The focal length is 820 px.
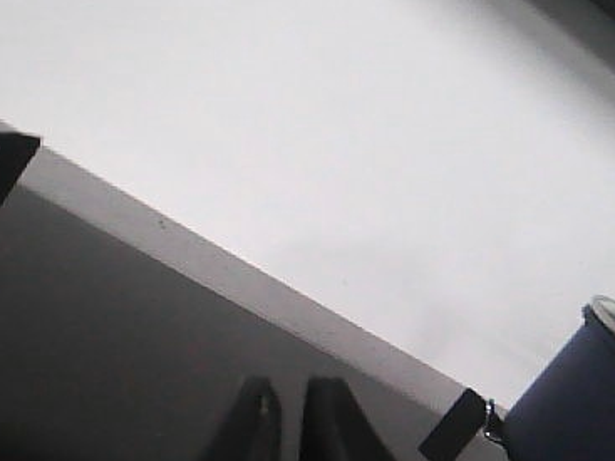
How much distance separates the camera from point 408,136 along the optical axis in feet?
2.03

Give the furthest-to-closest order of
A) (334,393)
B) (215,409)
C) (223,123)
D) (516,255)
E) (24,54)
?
(516,255) → (223,123) → (24,54) → (215,409) → (334,393)

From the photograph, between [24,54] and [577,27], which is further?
[577,27]

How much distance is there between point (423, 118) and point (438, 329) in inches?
7.19

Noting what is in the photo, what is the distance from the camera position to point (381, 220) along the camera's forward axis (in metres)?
0.64

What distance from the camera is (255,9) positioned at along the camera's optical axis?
563 millimetres

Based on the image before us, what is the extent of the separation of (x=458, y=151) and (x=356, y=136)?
8.2 centimetres

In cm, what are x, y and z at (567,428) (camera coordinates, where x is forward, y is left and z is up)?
(40.0, -12.3, -9.4)

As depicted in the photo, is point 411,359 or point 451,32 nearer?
point 451,32

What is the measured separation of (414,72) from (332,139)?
0.08 m

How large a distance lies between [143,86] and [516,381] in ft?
1.33

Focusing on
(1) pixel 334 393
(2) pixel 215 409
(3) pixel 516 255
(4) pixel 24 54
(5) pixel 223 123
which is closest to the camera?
(1) pixel 334 393

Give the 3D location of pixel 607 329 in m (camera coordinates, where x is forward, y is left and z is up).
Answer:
(0.403, -0.144, -0.047)

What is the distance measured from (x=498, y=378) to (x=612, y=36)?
0.972ft

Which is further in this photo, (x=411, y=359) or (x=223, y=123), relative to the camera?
(x=411, y=359)

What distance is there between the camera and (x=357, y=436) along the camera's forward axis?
95 millimetres

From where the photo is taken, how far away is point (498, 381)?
0.72 m

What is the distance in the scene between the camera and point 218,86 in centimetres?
58.0

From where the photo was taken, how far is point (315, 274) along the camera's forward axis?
2.136ft

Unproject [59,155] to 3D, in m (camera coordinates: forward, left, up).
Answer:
(0.577, 0.174, 0.053)

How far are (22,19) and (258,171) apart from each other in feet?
0.63

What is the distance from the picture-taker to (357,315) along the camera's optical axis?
0.67m

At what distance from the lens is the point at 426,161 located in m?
0.63
